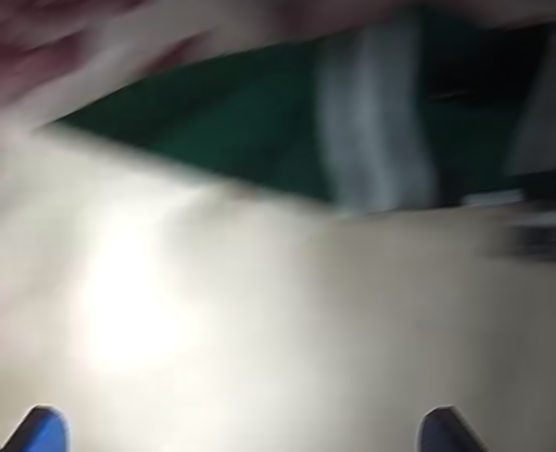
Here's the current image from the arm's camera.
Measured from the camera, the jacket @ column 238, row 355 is 23 centimeters away.
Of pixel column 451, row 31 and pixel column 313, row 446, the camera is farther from pixel column 451, row 31.
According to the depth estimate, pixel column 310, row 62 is 26 centimeters from the camera.
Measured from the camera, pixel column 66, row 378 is 23 centimeters away.
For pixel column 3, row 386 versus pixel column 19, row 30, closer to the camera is pixel column 3, row 386.
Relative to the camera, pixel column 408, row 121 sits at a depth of 25 centimeters.
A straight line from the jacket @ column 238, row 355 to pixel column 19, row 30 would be 33 centimeters long.
